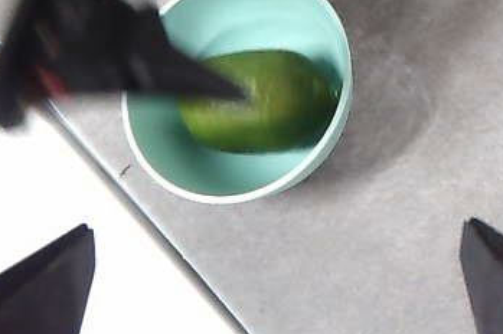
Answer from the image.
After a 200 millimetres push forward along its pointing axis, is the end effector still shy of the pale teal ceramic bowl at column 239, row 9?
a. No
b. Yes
b.
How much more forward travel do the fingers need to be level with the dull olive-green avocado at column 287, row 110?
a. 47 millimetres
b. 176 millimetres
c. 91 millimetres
b.
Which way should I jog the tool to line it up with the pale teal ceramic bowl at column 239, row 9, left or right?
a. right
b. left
b.
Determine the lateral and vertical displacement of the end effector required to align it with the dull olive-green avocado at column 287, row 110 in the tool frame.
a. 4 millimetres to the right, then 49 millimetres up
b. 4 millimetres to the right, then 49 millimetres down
b.
